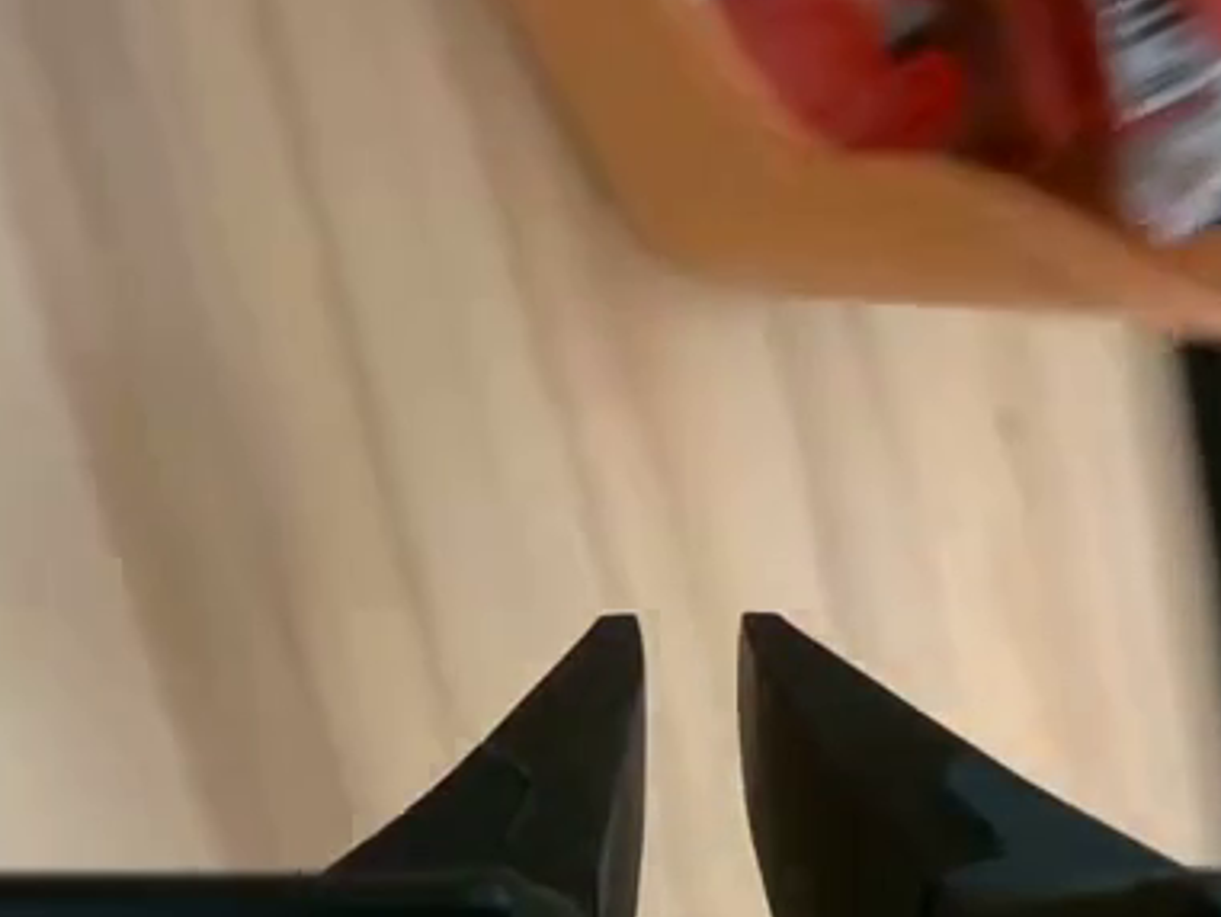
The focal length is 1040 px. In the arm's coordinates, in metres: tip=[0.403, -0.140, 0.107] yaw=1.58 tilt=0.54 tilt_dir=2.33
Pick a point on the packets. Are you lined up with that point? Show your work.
Packets: pixel (1155, 20)
Spot straight below the gripper: (442, 565)
Error right in the picture ≈ 0.097 m
Error up in the picture ≈ 0.092 m
Picture right, in the arm's axes = (cos(yaw), sin(yaw)) = (cos(1.58), sin(1.58)) = (-0.009, 1.000)
Picture up, in the arm's axes = (-sin(yaw), cos(yaw)) = (-1.000, -0.009)
Move = error right * picture right + error up * picture up = 0.097 * (-0.009, 1.000) + 0.092 * (-1.000, -0.009) = (-0.093, 0.096) m
Target = tip + move = (0.403, -0.140) + (-0.093, 0.096) = (0.310, -0.044) m
Length of the move = sqrt((-0.093)^2 + 0.096^2) = 0.134 m
Lined up (within 0.02 m)? 0.134 >= 0.02, so no
